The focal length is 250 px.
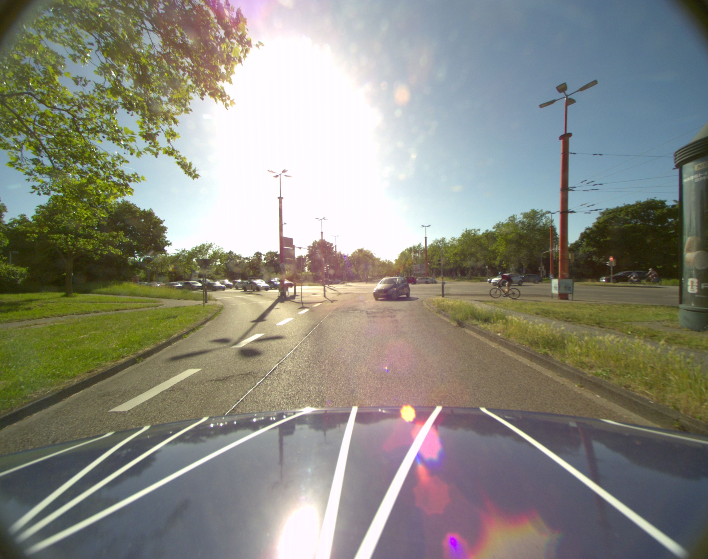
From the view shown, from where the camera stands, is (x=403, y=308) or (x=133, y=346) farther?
(x=403, y=308)

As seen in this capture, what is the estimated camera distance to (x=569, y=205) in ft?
49.6

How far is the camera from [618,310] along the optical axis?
35.4 ft

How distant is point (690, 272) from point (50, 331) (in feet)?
61.9

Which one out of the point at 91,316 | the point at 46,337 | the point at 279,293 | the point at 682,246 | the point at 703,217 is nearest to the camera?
the point at 703,217

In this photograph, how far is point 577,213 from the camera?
1503 cm

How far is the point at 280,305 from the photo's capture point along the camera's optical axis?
1648 centimetres

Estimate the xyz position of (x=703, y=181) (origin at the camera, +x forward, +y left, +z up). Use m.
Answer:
(5.60, -7.83, 2.27)

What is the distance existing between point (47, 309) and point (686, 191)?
25470mm

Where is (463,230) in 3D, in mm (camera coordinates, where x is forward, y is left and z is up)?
(66445, -28831, 13892)

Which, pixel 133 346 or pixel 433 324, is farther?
pixel 433 324

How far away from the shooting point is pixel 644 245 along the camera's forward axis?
42401 mm

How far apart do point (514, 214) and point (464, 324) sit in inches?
2767

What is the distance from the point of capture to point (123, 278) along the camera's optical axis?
99.9 feet

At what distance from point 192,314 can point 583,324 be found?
606 inches

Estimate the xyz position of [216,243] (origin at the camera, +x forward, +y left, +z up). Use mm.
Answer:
(63895, 35770, 10041)

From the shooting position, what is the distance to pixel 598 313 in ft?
32.3

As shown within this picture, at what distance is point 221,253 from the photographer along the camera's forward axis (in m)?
63.8

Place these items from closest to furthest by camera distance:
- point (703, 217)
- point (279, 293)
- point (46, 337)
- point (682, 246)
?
1. point (703, 217)
2. point (682, 246)
3. point (46, 337)
4. point (279, 293)

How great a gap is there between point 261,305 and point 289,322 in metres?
7.94

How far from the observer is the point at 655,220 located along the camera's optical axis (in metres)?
40.9

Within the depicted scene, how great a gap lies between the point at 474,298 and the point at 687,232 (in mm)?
12547
